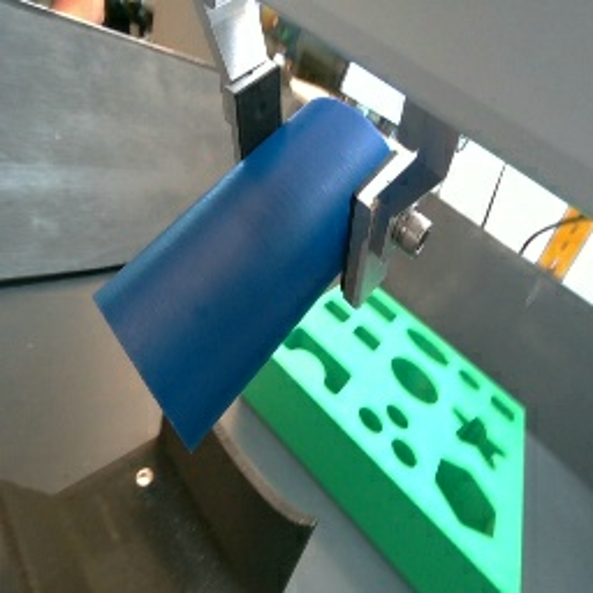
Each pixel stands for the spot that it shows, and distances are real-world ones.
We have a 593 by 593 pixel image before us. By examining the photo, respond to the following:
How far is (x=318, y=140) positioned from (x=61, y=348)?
267mm

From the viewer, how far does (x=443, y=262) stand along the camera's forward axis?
0.544 m

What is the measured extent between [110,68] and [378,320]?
1.232ft

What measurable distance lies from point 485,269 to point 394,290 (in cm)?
13.1

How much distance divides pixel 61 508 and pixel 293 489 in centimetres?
15.7

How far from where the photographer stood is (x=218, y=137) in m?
0.515

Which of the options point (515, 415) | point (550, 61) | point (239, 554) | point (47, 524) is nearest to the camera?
point (550, 61)

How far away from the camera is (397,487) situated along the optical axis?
0.260 meters

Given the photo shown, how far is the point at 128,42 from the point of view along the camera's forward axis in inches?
16.91

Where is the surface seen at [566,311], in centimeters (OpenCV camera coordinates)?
(36.1, 1.5, 46.7)

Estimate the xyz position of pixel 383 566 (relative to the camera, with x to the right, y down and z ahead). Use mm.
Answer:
(70, 153, 270)

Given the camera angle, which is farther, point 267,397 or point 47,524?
point 267,397

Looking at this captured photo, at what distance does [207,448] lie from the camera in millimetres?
226

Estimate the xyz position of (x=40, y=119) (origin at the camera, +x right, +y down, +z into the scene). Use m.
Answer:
(-0.239, -0.127, 0.343)

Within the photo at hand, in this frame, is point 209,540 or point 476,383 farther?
point 476,383

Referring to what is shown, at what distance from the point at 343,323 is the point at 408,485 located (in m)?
0.151

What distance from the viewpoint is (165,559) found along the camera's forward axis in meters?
0.210

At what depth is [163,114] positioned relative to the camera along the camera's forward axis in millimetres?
450

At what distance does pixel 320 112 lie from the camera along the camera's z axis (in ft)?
0.416

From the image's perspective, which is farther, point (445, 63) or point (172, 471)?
point (172, 471)

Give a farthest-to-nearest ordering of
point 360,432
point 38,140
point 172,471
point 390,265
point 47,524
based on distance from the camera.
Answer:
point 390,265
point 38,140
point 360,432
point 172,471
point 47,524

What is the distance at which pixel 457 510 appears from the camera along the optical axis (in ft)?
0.998

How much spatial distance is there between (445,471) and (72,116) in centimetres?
43.6
